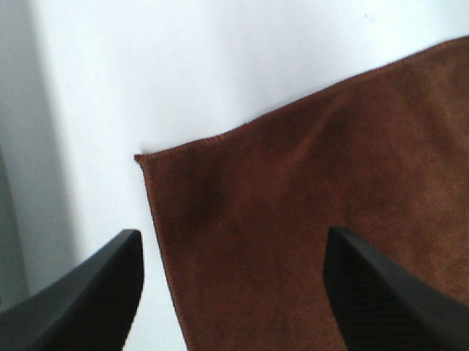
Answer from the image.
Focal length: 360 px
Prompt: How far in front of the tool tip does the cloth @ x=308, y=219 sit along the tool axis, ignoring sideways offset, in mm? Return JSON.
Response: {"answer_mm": 93}

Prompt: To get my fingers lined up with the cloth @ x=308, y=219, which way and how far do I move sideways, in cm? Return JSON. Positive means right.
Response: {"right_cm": 4.7}

